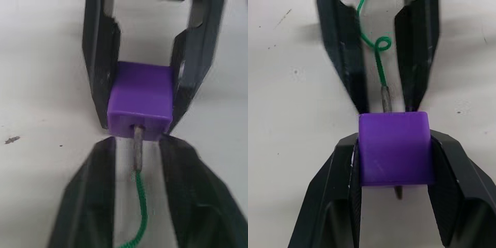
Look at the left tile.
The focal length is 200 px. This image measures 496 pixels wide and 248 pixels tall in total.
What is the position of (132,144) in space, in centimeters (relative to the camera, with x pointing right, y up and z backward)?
(0.4, -1.1, -10.8)

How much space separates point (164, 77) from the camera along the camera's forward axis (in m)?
0.094

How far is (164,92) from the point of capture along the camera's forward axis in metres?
0.091

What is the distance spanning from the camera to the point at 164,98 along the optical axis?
3.51 inches

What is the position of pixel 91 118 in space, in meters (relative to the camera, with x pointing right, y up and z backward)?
(-0.018, 0.003, -0.112)

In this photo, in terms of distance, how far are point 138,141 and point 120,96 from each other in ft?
0.070

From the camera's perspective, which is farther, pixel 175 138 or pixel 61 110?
pixel 61 110

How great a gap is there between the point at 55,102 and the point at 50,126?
0.049ft

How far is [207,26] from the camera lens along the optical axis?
80mm

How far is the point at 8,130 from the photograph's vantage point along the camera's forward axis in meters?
0.107

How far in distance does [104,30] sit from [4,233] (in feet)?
0.315

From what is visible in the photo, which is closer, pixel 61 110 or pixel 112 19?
pixel 112 19

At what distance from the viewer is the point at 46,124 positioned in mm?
109

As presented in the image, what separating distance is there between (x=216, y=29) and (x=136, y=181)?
2.93 inches

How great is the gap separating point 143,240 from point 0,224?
6.2 cm

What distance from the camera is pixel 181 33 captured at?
88 millimetres

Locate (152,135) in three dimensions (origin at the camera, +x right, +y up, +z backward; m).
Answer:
(0.014, -0.006, -0.101)

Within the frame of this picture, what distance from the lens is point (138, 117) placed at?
0.088 metres

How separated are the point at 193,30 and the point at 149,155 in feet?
0.199

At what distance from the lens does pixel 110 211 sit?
0.066 meters
